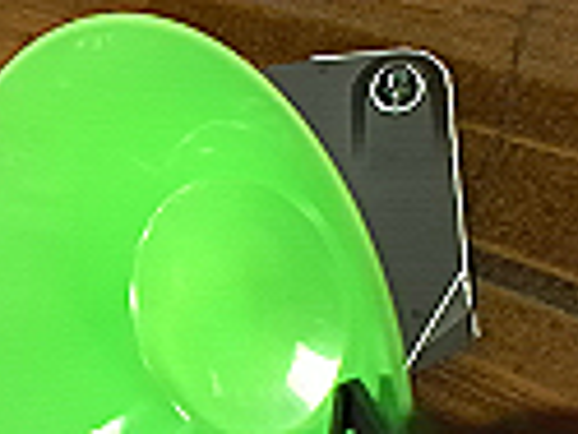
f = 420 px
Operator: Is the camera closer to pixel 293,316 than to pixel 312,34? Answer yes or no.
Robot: Yes
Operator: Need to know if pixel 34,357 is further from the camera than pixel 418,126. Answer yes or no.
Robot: No
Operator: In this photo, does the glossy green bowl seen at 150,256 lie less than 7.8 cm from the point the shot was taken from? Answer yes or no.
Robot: No
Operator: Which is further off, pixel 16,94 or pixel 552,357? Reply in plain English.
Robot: Of pixel 16,94 and pixel 552,357, the one sitting further away is pixel 552,357.
